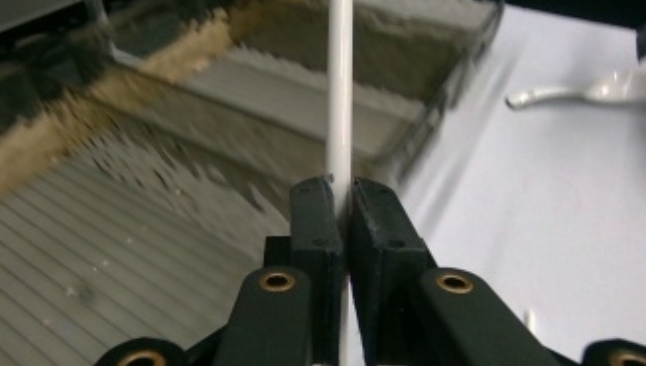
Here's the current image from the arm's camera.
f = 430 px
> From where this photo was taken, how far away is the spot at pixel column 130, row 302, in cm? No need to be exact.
It's 24 cm away.
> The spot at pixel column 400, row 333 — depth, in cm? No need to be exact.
Looks like 8 cm.
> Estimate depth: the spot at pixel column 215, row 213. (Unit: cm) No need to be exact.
About 26 cm from the camera.
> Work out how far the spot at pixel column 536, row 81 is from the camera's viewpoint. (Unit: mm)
The depth is 444 mm.
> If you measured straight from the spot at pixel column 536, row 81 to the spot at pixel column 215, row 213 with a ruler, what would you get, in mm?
Somewhere around 358 mm.
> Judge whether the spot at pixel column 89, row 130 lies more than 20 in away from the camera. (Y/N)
N
